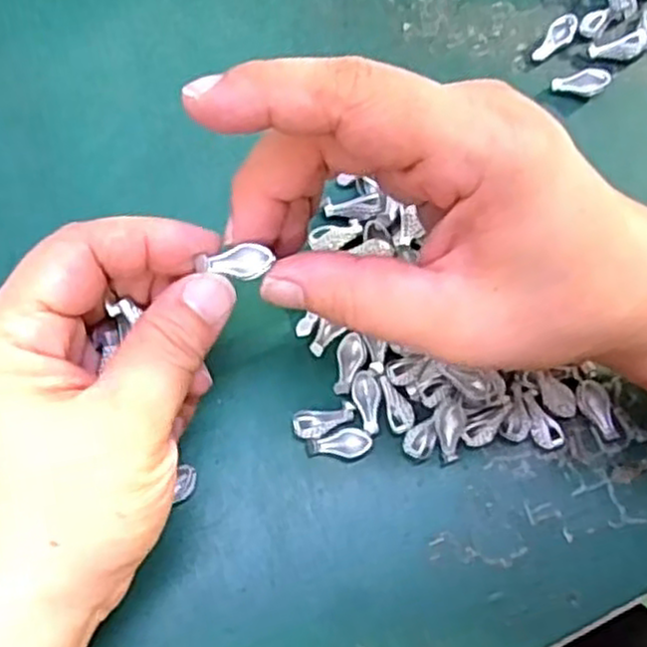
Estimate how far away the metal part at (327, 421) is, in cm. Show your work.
Opposite edges: (292, 428), (354, 415)
True span: about 2.2 cm
Span in the image = sqrt((354 - 292)^2 + (428 - 415)^2) = 63 px
Focal length: about 760 px
Distance = focal length * true span / span in the image = 760 * 2.2 / 63 = 26.5 cm
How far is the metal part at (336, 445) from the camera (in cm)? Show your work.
Opposite edges: (311, 455), (368, 433)
True span: about 2.1 cm
Span in the image = sqrt((368 - 311)^2 + (455 - 433)^2) = 61 px
Distance = focal length * true span / span in the image = 760 * 2.1 / 61 = 26.2 cm
